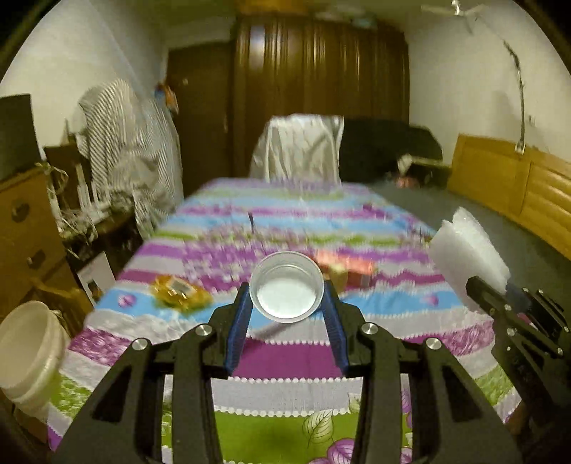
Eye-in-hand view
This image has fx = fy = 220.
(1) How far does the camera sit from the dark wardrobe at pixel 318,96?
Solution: 181.0 cm
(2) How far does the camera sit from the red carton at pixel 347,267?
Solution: 42.3 cm
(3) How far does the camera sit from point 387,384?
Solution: 5.0 cm
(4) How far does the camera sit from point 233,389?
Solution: 20.2 cm
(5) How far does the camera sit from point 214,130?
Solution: 224.3 cm
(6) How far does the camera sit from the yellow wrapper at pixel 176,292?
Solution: 31.3 cm
